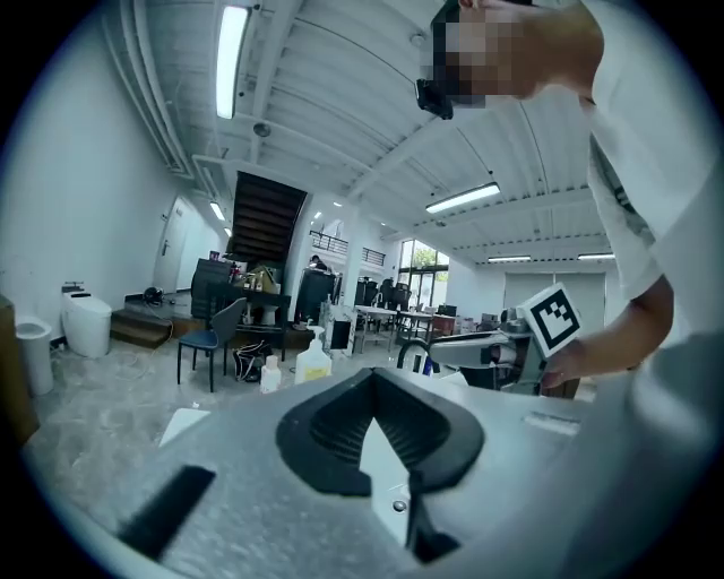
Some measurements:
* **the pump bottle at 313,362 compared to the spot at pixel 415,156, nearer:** the pump bottle at 313,362
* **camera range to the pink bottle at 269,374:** 0.40 m
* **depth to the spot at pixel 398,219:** 3.68 m
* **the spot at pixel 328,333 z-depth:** 2.36 m
